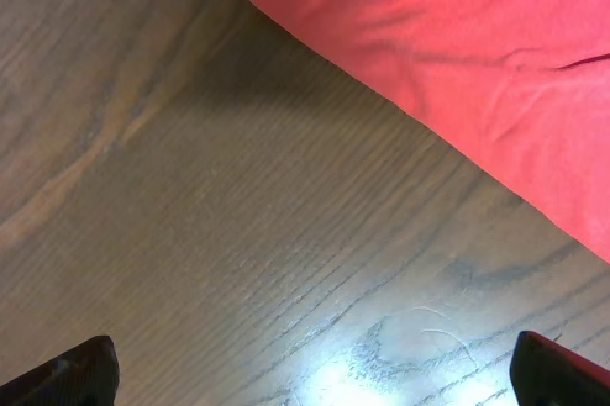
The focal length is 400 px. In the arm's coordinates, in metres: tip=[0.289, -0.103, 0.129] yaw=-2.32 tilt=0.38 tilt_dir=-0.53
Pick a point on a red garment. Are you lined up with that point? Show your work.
Red garment: pixel (557, 85)
Spot straight below the gripper: (333, 266)
Error right in the picture ≈ 0.119 m
Error up in the picture ≈ 0.100 m
Picture right, in the arm's axes = (cos(yaw), sin(yaw)) = (cos(-2.32), sin(-2.32)) = (-0.681, -0.732)
Picture up, in the arm's axes = (-sin(yaw), cos(yaw)) = (0.732, -0.681)
Move = error right × picture right + error up × picture up = 0.119 × (-0.681, -0.732) + 0.100 × (0.732, -0.681) = (-0.008, -0.155) m
New position = tip + move = (0.289, -0.103) + (-0.008, -0.155) = (0.281, -0.258) m
Length of the move = √((-0.008)² + (-0.155)²) = 0.155 m
Lined up (within 0.02 m)? 0.155 ≥ 0.02, so no
